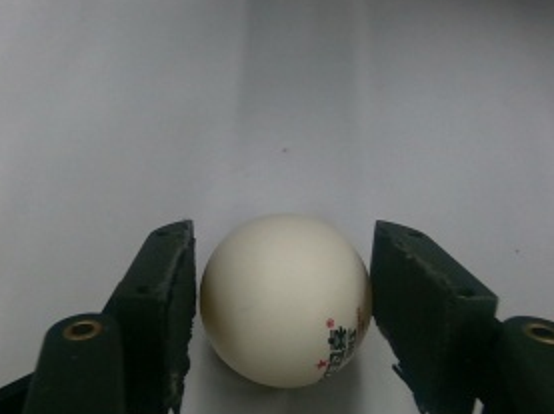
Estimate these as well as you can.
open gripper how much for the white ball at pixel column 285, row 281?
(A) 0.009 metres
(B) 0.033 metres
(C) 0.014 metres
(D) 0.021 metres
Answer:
B
